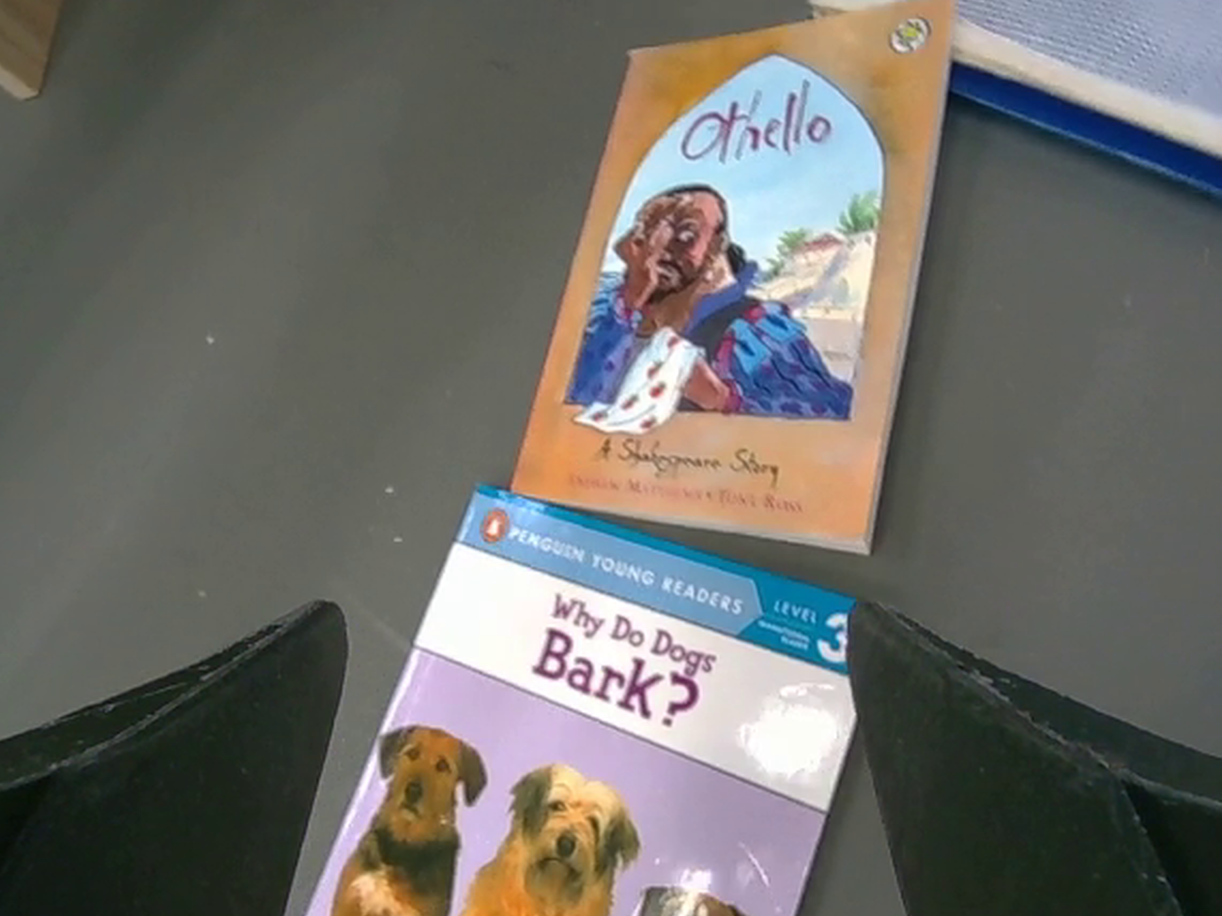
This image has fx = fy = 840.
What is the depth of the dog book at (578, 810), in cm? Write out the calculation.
Actual size ≈ 15.4 cm
Opposite edges: (373, 745), (805, 882)
Apparent size = √((805 − 373)² + (882 − 745)²) = 453 px
Depth = focal length × actual size ÷ apparent size = 840 × 15.4 ÷ 453 = 28.6 cm
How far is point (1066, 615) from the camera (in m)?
0.248
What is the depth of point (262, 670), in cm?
11.2
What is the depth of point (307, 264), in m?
0.379
